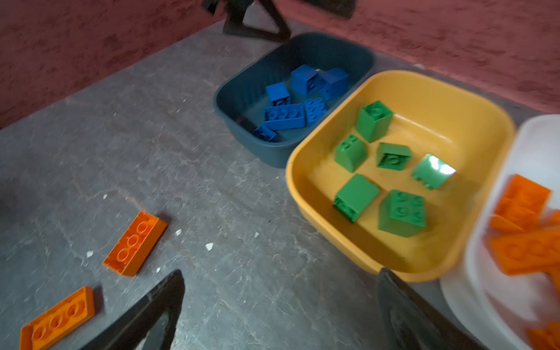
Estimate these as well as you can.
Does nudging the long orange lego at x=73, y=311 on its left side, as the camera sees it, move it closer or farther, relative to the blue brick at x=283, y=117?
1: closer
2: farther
1
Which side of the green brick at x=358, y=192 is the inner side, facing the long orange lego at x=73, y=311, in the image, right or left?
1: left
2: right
1
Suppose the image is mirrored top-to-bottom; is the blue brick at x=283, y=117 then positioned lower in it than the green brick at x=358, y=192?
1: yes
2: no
1
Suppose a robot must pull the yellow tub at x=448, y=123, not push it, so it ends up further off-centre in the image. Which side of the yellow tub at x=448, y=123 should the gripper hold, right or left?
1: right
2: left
1
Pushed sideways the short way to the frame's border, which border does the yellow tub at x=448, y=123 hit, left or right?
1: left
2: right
2
